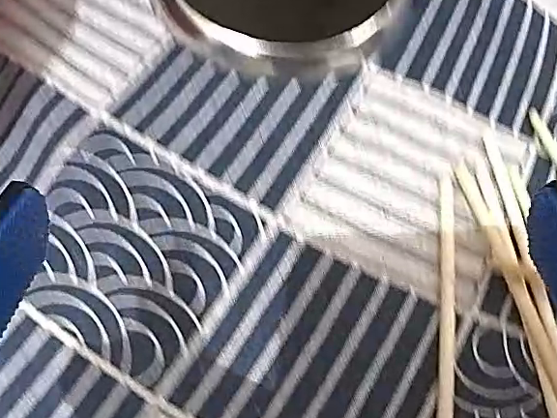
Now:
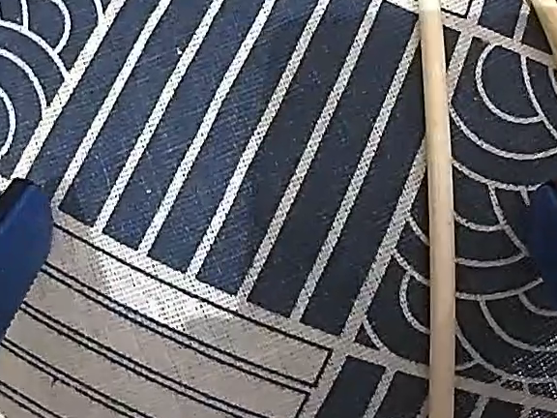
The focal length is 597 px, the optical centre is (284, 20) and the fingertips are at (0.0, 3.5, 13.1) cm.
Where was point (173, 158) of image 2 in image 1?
[274, 389]
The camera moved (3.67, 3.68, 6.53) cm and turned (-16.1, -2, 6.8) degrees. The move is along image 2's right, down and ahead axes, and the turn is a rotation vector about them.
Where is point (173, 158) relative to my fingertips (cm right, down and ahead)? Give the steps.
Match in image 1: (274, 389)
Lens distortion: large, but it mostly cancels out here
Without the rotation = (274, 389) rotated by (16.1, 2, -6.8) degrees = (324, 185)
Parallax in x = 324 - 173 = 151 px
Pixels from centre = 324 - 284 = 40 px
Depth = (focal length * move right - pixels from centre * move ahead) / parallax = (597 * 3.67 - 40 * 6.53) / 151 = (2190.99 - 261.2) / 151 = 1929.79 / 151 = 12.8 cm
Right of the camera = (x - centre x) * depth / focal length = (173 - 284) * 12.8 / 597 = -2.4 cm
Down from the camera = (y - centre y) * depth / focal length = (158 - 20) * 12.8 / 597 = 3.0 cm
Offset = (right, down, depth) - fingertips = (-2.4, 3.0, 12.8) - (0.0, 3.5, 13.1) = (-2.4, -0.5, -0.3) cm
Would the fingertips close on that exact spot? maybe
